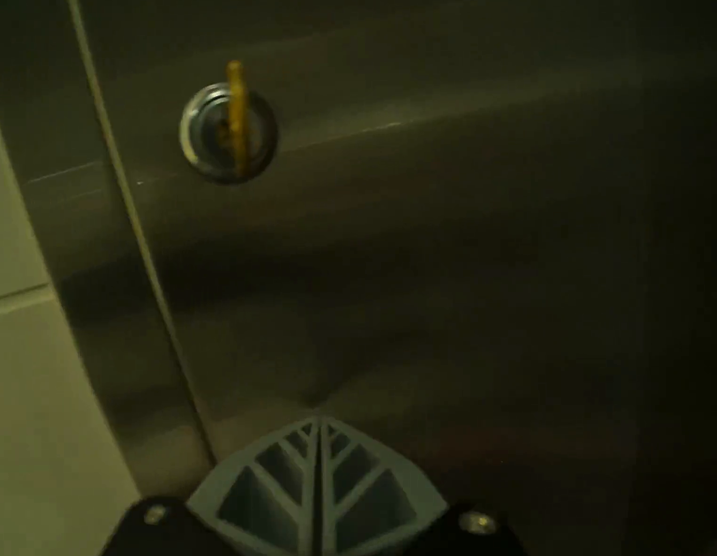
Operator: Quick one: depth of the towel dispenser at [498, 158]?
a. 0.075 meters
b. 0.143 meters
c. 0.039 meters
d. 0.021 meters
Robot: b.
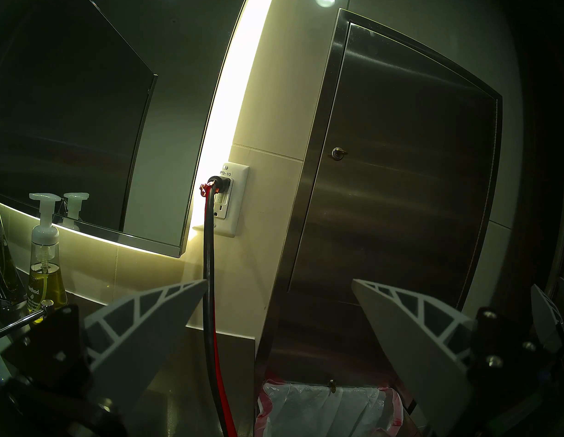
Operator: Quick one: depth of the spot at [486, 222]?
a. 0.246 meters
b. 0.141 meters
c. 0.429 meters
Robot: c.
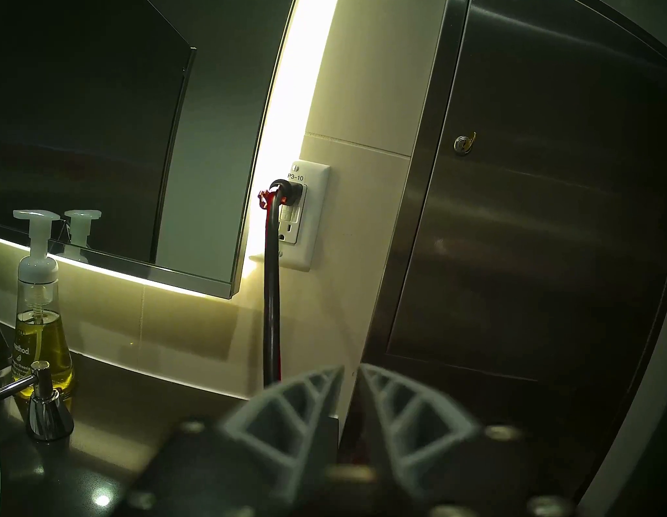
Operator: Quick one: depth of the small brass key at [471, 137]?
a. 0.346 meters
b. 0.184 meters
Robot: a.
